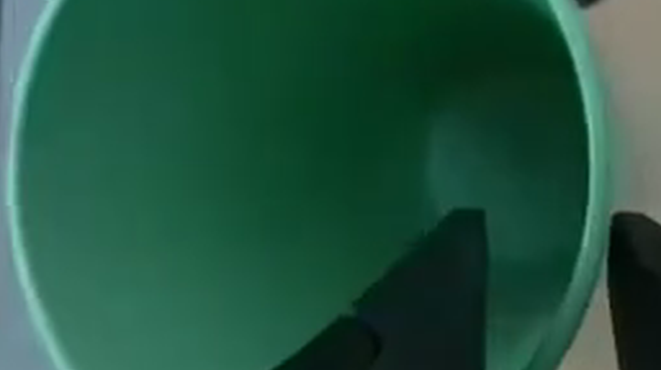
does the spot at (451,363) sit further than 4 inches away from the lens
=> no
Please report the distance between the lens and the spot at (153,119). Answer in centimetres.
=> I'd say 14.1 centimetres.
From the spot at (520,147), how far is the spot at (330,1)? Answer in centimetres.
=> They're about 6.2 centimetres apart.
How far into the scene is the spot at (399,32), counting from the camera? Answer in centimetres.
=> About 16.5 centimetres.
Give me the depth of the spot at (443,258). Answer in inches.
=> I'd estimate 3.5 inches.
